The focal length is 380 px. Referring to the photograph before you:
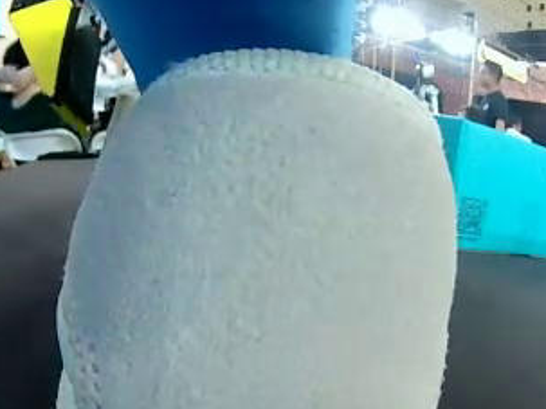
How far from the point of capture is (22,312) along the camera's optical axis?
18.3cm

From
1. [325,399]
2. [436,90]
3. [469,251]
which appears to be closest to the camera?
[325,399]

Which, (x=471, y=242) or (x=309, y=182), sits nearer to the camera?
(x=309, y=182)

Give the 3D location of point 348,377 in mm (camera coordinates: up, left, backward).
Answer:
(-23, -11, -48)

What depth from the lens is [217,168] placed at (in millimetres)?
49

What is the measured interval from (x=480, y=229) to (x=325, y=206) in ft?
1.347

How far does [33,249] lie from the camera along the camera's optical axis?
27.3cm

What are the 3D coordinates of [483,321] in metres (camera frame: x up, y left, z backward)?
(-0.076, -0.157, -0.238)

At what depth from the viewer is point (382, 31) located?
537.2 centimetres

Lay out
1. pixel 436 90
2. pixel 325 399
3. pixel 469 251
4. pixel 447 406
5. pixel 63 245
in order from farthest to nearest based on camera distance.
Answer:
pixel 436 90 → pixel 469 251 → pixel 63 245 → pixel 447 406 → pixel 325 399

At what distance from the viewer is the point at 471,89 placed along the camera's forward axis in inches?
198.07

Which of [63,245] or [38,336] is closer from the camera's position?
[38,336]

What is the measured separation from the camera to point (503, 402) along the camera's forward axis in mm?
154

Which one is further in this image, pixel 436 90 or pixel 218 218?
pixel 436 90

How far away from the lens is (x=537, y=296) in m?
0.296

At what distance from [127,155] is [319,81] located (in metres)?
0.030

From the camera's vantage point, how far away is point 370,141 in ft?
0.173

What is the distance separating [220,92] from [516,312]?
311mm

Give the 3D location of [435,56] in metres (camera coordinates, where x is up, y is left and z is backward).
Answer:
(2.368, -2.534, -5.222)

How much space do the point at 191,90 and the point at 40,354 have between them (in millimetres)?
168

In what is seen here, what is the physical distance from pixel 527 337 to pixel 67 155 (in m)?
0.902

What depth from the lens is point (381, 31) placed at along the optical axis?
537.9 centimetres

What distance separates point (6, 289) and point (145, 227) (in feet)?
0.755
